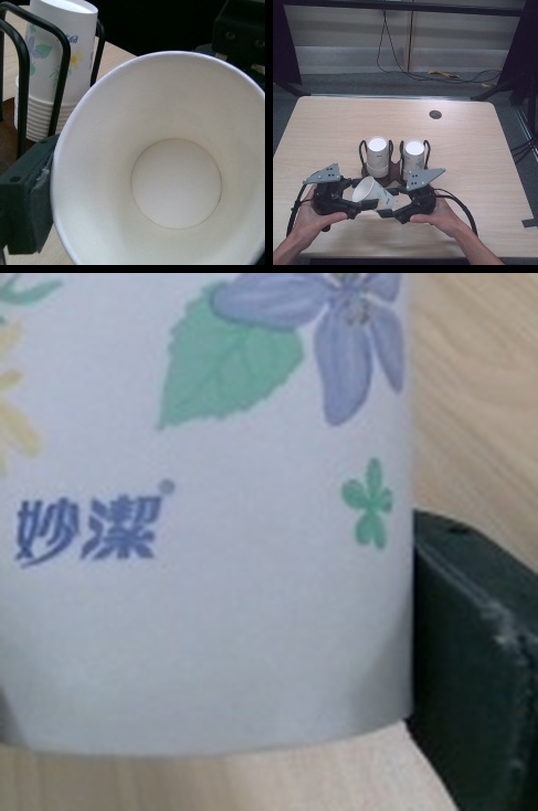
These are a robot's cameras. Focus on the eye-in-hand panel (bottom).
Need depth of the spot at column 19, row 389 from the camera.
A) 11 centimetres B) 19 centimetres C) 4 centimetres D) 6 centimetres
D
Can you tell how far the cup wall at column 187, row 445 is from the camera?
A) 12 centimetres B) 6 centimetres
B
Say the depth of the spot at column 208, row 709.
A) 1 centimetre B) 2 centimetres C) 6 centimetres D) 3 centimetres
C
The spot at column 333, row 623 is how far from the camera?
A) 4 centimetres B) 7 centimetres
B
Tell me the distance from the viewpoint to the spot at column 23, row 456.
A) 6 centimetres B) 30 centimetres C) 14 centimetres
A
Say the depth of the spot at column 226, row 470.
A) 4 centimetres B) 21 centimetres C) 6 centimetres D) 11 centimetres
C
What's the z-distance of the spot at column 187, row 392 from the camera?
A) 6 centimetres B) 11 centimetres
A
